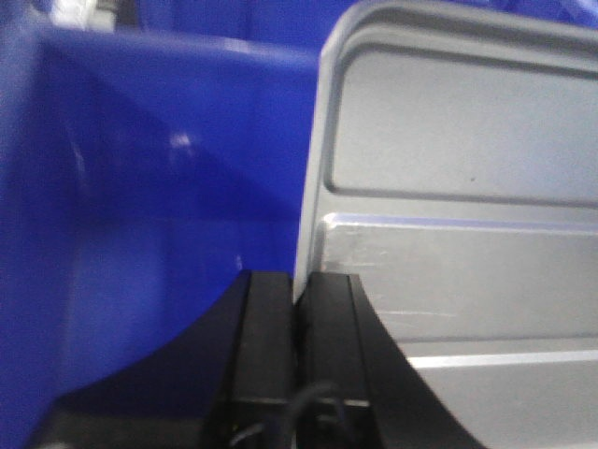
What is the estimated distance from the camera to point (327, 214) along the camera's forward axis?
0.14 m

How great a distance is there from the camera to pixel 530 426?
185 mm

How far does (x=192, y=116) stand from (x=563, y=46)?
230 mm

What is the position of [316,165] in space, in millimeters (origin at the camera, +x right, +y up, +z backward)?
(8, 11, -127)

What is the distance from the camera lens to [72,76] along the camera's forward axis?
0.27 m

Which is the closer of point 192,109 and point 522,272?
point 522,272

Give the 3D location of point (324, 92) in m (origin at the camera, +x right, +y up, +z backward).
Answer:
(0.010, 0.031, -0.128)

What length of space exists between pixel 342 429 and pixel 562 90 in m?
0.13

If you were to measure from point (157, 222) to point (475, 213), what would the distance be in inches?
11.49

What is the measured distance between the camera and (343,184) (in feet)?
0.44

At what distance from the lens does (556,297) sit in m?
0.17

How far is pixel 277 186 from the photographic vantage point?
40.7cm

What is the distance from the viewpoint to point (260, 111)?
0.34m

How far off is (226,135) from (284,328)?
268 millimetres

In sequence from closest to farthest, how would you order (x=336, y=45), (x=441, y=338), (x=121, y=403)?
1. (x=121, y=403)
2. (x=336, y=45)
3. (x=441, y=338)

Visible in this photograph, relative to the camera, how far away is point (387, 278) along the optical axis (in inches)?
5.89

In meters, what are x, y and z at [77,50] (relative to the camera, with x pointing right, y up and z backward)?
(-0.118, 0.086, -0.261)

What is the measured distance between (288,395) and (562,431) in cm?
16.4

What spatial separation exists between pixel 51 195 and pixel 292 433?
0.913 ft

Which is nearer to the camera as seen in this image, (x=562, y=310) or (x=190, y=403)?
(x=190, y=403)

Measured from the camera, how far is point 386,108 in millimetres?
133

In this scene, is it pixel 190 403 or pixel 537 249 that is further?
pixel 537 249

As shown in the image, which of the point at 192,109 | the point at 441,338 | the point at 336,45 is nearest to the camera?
the point at 336,45
